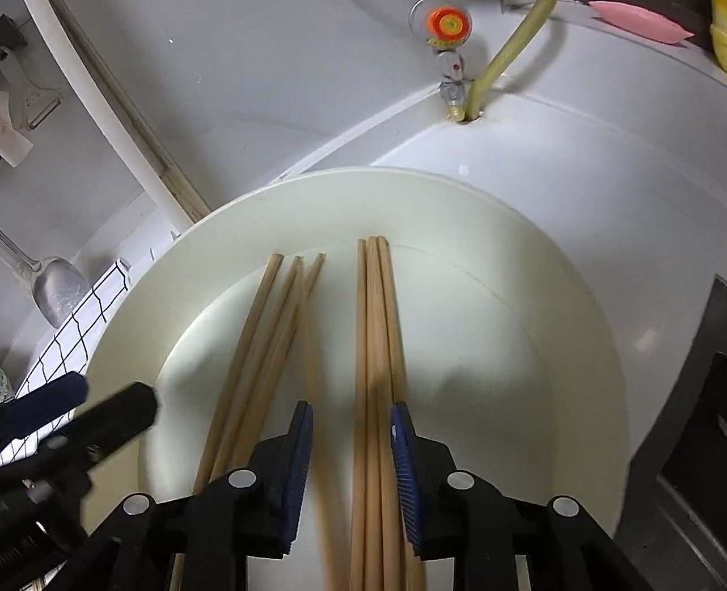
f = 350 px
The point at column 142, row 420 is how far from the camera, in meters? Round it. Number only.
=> 0.10
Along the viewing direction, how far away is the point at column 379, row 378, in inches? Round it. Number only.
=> 7
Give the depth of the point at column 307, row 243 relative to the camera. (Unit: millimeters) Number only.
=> 242
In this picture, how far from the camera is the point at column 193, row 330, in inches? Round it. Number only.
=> 9
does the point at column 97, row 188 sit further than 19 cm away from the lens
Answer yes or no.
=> yes
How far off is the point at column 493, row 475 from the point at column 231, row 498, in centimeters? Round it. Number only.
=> 12
